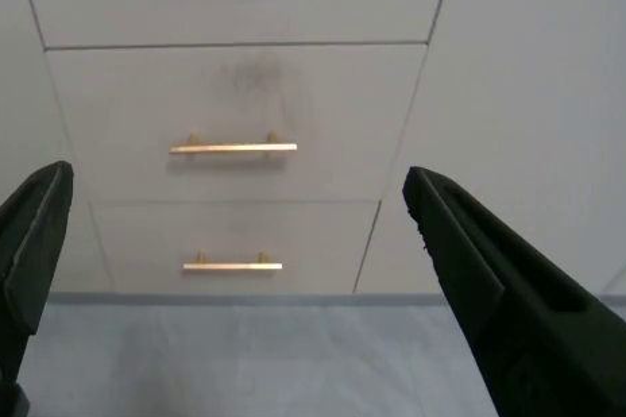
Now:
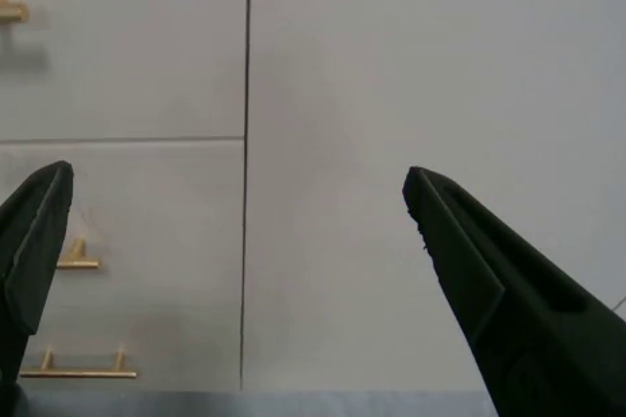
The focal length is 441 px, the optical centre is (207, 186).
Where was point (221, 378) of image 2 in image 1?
[338, 281]
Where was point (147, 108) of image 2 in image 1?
[361, 13]
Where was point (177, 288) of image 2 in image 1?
[330, 182]
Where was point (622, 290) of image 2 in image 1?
out of view
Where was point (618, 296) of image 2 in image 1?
out of view
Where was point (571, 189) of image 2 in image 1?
out of view
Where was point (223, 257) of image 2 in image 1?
[376, 149]
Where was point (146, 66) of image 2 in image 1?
out of view
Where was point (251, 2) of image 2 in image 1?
out of view
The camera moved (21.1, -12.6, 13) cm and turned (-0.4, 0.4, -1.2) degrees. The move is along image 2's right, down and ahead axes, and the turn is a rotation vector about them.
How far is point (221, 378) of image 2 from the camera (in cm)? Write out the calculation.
Same point in image 1: (338, 281)
Lens distortion: small
Corrected for the turn = (338, 281) rotated by (0.4, -0.4, 1.2) degrees = (332, 280)
Disparity in x = 332 − 221 = 111 px
Pixels from centre = 332 − 207 = 125 px
Depth = (focal length × move right − pixels from centre × move ahead) / disparity = (441 × 21.1 − 125 × 13) / 111 = (9305.1 − 1625) / 111 = 7680.1 / 111 = 69.2 cm
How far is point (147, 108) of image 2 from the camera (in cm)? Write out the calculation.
Same point in image 1: (361, 13)
Lens distortion: small
Corrected for the turn = (361, 13) rotated by (0.4, -0.4, 1.2) degrees = (362, 13)
Disparity in x = 362 − 147 = 215 px
Pixels from centre = 362 − 207 = 155 px
Depth = (focal length × move right − pixels from centre × move ahead) / disparity = (441 × 21.1 − 155 × 13) / 215 = (9305.1 − 2015) / 215 = 7290.1 / 215 = 33.9 cm
